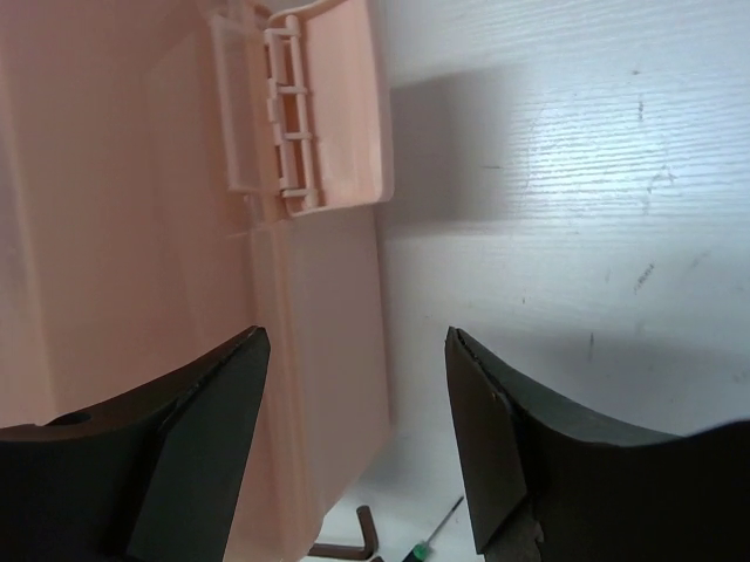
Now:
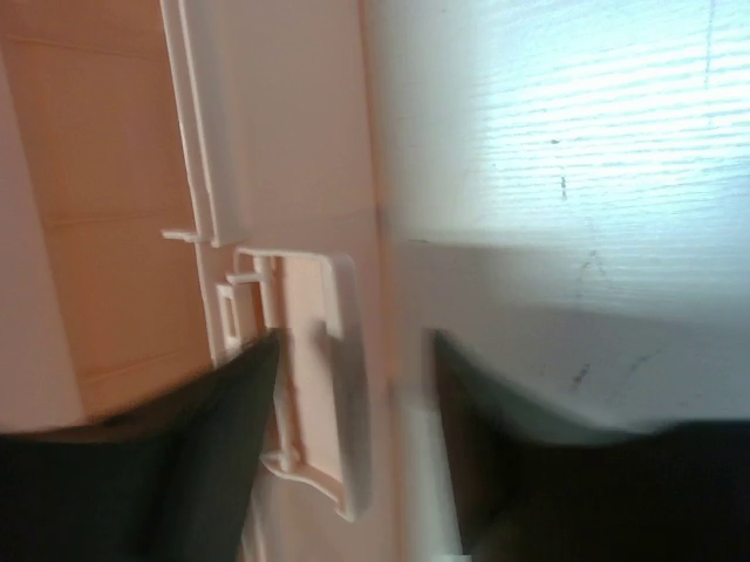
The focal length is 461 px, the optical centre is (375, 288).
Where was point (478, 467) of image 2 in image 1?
on the gripper
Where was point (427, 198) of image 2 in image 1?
[505, 127]
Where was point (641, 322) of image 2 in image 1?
[704, 223]
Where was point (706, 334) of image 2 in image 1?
out of view
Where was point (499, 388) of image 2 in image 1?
on the gripper
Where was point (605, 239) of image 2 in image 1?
[675, 154]
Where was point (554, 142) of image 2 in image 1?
[635, 74]
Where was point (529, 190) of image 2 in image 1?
[607, 116]
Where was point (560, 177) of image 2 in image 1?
[638, 103]
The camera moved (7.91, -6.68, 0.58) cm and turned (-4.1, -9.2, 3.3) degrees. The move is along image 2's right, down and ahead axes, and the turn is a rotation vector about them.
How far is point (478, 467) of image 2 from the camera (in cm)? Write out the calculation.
Same point in image 1: it moves with the camera, so can't triangulate
Depth by eye: about 7.1 cm
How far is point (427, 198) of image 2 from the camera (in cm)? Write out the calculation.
Same point in image 1: (505, 127)
Lens distortion: small
Corrected for the turn = (505, 127) rotated by (4.1, 9.2, -3.3) degrees = (583, 67)
Disparity in x = 583 - 427 = 156 px
Pixels from centre = 583 - 375 = 208 px
Depth = (focal length * move right - pixels from centre * move ahead) / disparity = (461 * 7.91 - 208 * 0.58) / 156 = (3646.51 - 120.64) / 156 = 3525.87 / 156 = 22.6 cm
